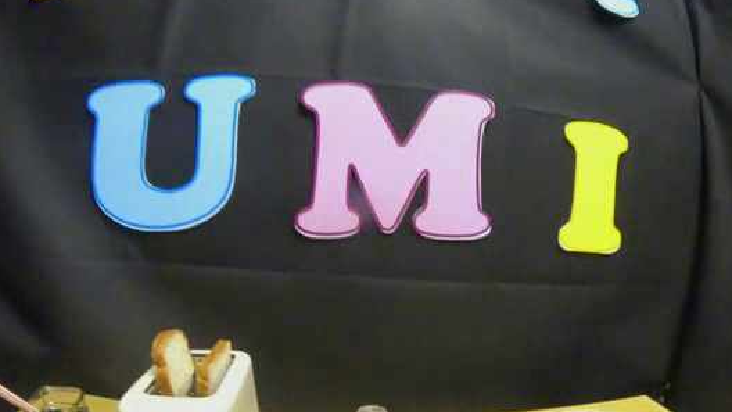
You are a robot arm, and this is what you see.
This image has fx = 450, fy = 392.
Q1. camera distance: the point at (638, 78) less than the point at (265, 316)?
A1. no

Q2. Need the farther of the point at (584, 174) and the point at (189, 321) from the camera. Use a full sentence.
A2. Depth comparison of the point at (584, 174) and the point at (189, 321): the farther is the point at (584, 174).

Q3. Not the pixel distance, the real one: how far is the point at (265, 316) from the point at (718, 160)? Use a full sentence.
A3. A straight line from the point at (265, 316) to the point at (718, 160) would be 1.107 meters long.

Q4. Measure how far the point at (494, 400) and the point at (584, 174) are from each other. Use a full sentence.
A4. distance from the point at (494, 400) to the point at (584, 174) is roughly 0.549 meters

Q5. For this image, determine the depth of the point at (494, 400). Use a full sentence.
A5. Along the camera's viewing axis, the point at (494, 400) is 0.776 meters out.

Q6. Can you measure the point at (60, 382) to the point at (638, 78)? Use a full sentence.
A6. The real-world distance between the point at (60, 382) and the point at (638, 78) is approximately 1.436 meters.

